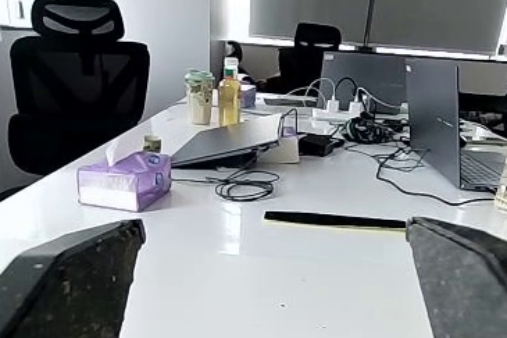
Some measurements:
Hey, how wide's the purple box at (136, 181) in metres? The purple box at (136, 181): about 0.073 meters.
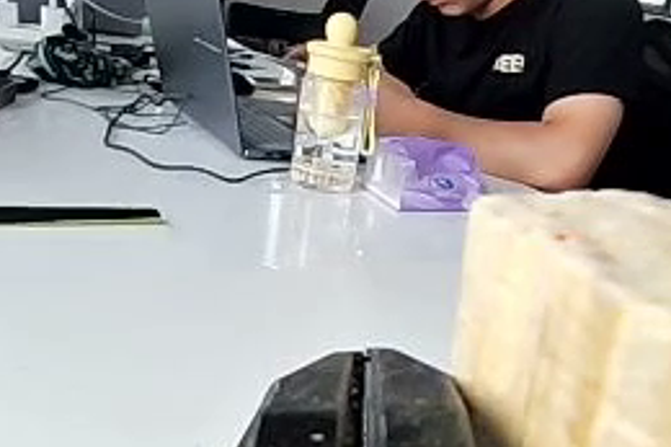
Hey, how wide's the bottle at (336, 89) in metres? The bottle at (336, 89): about 0.079 meters.
